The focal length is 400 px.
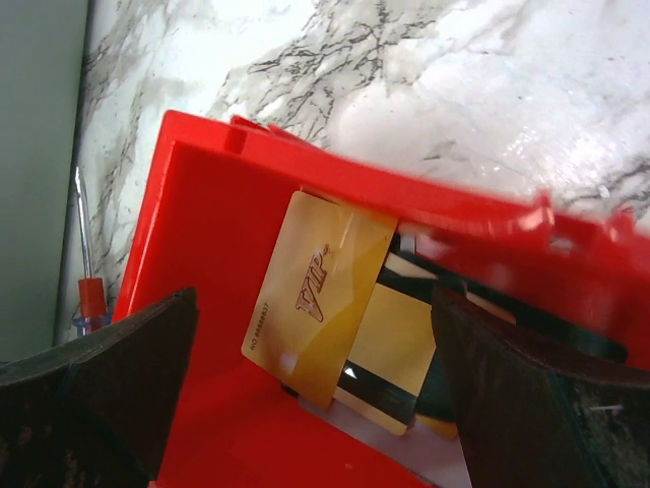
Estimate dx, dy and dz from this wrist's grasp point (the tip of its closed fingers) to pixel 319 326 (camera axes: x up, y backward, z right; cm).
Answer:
(-1.7, -3.2, 0.2)

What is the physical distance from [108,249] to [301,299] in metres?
0.163

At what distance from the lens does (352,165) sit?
0.099 metres

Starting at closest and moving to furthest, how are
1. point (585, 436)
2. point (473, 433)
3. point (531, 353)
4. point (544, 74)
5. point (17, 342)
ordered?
point (585, 436) < point (531, 353) < point (473, 433) < point (544, 74) < point (17, 342)

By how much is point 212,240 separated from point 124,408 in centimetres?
7.3

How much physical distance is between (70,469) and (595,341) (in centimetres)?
15.2

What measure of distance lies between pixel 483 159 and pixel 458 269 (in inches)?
1.77

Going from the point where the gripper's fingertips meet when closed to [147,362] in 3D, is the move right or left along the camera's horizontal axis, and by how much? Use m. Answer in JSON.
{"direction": "left", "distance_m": 0.044}

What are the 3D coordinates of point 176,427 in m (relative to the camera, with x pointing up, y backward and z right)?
(-0.073, -0.159, -0.061)

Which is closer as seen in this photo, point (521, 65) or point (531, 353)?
point (531, 353)

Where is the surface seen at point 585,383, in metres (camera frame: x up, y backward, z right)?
(-0.021, -0.061, 0.040)

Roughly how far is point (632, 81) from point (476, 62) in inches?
2.10

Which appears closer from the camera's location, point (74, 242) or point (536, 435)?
point (536, 435)

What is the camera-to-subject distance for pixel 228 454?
15.4 cm

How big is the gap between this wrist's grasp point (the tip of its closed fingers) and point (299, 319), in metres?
0.040

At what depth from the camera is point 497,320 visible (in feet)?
0.355

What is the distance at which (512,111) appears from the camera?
0.498 feet

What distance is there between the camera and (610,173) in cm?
13.6

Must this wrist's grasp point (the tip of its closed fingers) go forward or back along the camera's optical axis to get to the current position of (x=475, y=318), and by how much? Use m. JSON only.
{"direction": "back", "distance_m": 0.039}

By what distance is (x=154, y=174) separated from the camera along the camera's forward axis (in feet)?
0.435

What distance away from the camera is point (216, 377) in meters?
0.185

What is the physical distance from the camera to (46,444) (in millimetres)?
71

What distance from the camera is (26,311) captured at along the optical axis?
0.880 ft

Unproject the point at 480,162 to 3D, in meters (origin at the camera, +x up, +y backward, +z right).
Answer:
(0.033, -0.157, 0.060)

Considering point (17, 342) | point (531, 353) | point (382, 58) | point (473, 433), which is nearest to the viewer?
point (531, 353)

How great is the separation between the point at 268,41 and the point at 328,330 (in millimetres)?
152

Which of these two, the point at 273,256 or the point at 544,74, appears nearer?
the point at 544,74
